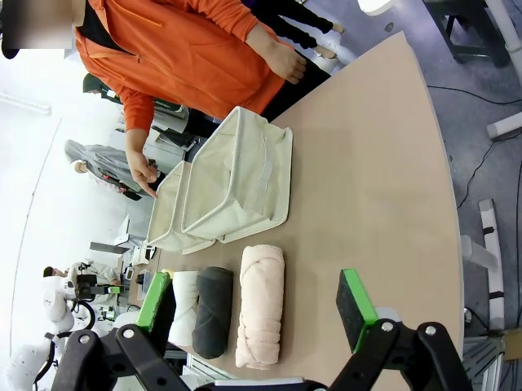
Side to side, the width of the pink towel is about 7.2 cm.
